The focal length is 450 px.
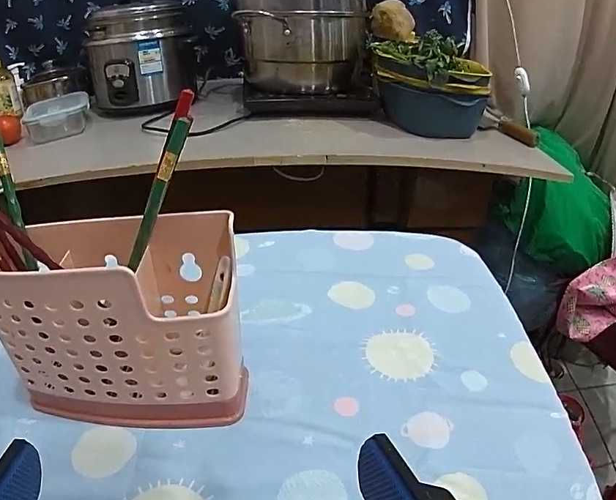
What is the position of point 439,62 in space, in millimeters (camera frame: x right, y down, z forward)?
(244, -332, 735)

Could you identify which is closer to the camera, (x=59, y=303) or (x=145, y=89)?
(x=59, y=303)

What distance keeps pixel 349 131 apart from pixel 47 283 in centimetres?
69.1

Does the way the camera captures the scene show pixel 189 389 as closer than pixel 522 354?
Yes

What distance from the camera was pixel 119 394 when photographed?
29.7 cm

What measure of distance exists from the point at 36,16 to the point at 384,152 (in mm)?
1038

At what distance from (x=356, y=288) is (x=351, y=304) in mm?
26

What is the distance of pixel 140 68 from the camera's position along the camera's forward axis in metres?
0.880

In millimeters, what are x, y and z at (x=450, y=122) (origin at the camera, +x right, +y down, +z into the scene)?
(280, -246, 820)

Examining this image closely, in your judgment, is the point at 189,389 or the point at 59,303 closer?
the point at 59,303

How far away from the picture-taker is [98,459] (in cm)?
28.1

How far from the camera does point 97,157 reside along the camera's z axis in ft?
2.422

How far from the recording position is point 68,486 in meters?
0.258

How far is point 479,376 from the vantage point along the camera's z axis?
1.211 ft

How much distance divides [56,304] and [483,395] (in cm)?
33.6

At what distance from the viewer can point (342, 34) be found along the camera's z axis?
2.759 ft

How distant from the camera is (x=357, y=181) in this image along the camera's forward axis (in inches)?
34.70
